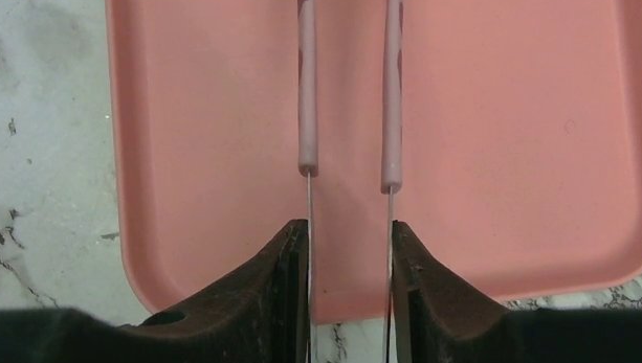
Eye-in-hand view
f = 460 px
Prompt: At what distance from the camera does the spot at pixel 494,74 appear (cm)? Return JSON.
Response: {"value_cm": 19}

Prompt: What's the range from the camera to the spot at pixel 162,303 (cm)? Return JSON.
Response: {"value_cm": 18}

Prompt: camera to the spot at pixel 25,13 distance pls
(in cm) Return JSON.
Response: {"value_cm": 19}

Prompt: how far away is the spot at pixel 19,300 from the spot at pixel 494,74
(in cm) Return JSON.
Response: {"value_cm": 21}

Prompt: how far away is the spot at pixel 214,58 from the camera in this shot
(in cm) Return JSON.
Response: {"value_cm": 19}

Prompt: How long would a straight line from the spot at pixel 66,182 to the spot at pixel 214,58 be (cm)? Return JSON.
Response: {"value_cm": 7}

